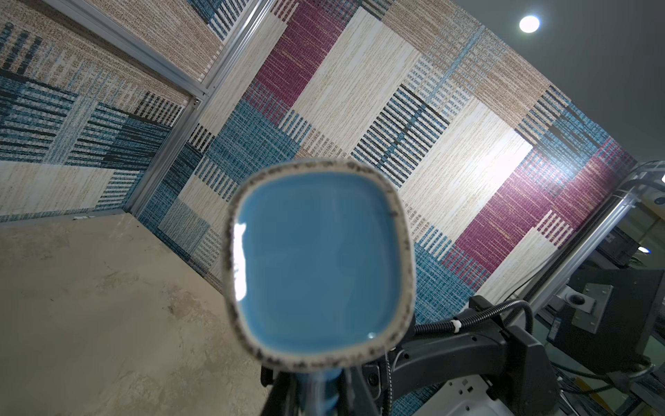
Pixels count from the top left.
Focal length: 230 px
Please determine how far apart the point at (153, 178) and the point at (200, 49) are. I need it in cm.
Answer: 35.9
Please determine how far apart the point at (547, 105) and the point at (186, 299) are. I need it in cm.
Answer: 99.1
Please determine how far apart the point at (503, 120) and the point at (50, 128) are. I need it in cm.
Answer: 97.2
